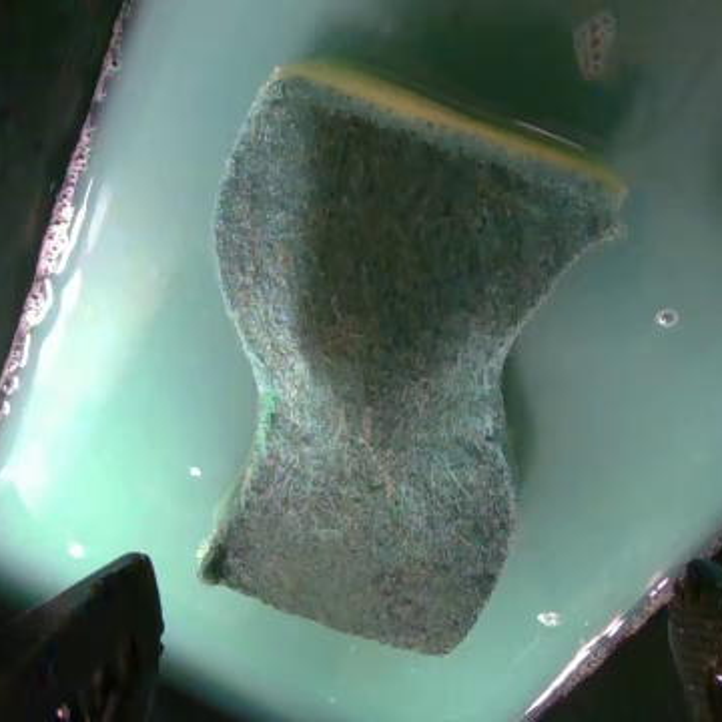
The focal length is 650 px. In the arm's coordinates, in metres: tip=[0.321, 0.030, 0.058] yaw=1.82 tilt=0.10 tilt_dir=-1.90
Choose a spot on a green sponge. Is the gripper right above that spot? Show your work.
Green sponge: at (380, 362)
Going straight down, the gripper lands at: (431, 421)
Gap right in the image ≈ -0.011 m
Gap up in the image ≈ 0.015 m
Image right, in the arm's axes = (cos(yaw), sin(yaw)) = (cos(1.82), sin(1.82)) = (-0.247, 0.969)
Image up, in the arm's axes = (-sin(yaw), cos(yaw)) = (-0.969, -0.247)
Move = gap right * image right + gap up * image up = -0.011 * (-0.247, 0.969) + 0.015 * (-0.969, -0.247) = (-0.012, -0.014) m
Target = tip + move = (0.321, 0.030) + (-0.012, -0.014) = (0.309, 0.016) m
Length of the move = sqrt((-0.012)^2 + (-0.014)^2) = 0.018 m
Lined up (within 0.02 m)? 0.018 < 0.02, so yes
